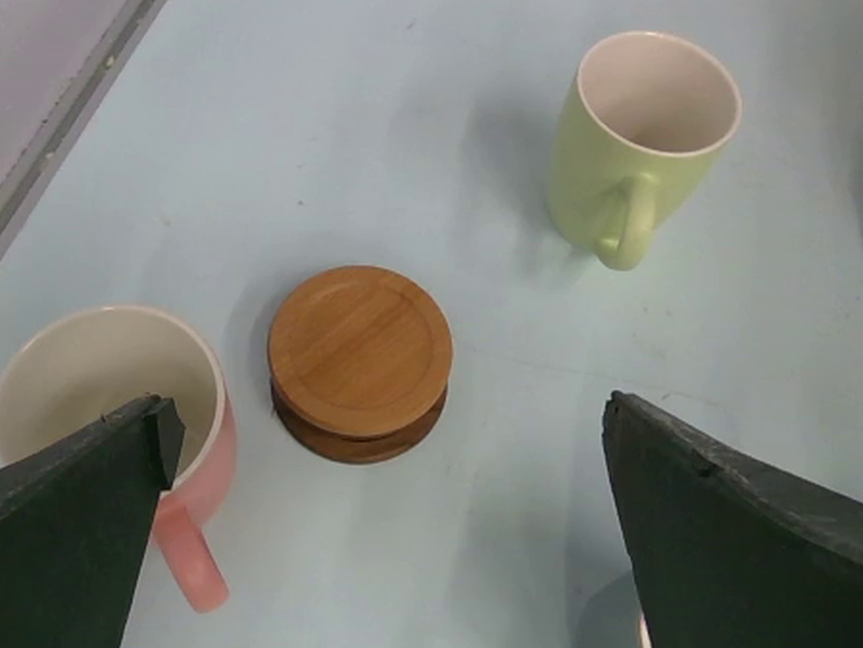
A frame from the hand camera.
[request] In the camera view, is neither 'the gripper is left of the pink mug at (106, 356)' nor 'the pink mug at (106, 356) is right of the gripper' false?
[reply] no
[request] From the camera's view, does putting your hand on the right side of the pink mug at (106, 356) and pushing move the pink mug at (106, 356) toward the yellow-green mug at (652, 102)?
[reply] no
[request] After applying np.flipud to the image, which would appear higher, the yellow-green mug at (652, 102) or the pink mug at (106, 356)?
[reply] the pink mug
